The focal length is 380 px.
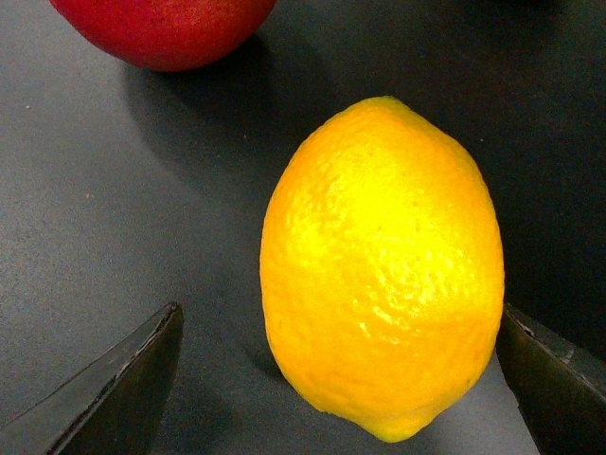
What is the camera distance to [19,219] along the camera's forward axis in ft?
0.474

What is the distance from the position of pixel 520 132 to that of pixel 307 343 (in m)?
0.145

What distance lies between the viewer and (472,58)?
0.176 m

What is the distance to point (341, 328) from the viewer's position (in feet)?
0.264

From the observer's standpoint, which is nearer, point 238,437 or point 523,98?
point 238,437

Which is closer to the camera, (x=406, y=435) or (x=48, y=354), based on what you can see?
(x=406, y=435)

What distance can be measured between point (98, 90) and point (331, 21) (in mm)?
110

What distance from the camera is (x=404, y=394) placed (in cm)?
8.0

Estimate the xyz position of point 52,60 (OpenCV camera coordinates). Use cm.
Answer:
(-11.0, -7.5, 16.3)

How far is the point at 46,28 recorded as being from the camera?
0.167m

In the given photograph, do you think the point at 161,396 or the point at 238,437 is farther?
the point at 238,437

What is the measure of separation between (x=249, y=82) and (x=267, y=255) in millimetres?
101

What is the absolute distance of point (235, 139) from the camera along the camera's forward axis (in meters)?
0.157

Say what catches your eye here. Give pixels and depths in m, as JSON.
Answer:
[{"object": "black shelf", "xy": [85, 190], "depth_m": 0.149}, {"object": "lemon", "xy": [383, 274], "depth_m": 0.078}]

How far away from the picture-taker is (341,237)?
8.2 cm

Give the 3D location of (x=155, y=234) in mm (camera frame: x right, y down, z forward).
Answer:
(-57, 1, 145)

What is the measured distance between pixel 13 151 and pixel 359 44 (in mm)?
156

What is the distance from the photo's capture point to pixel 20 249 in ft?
0.464
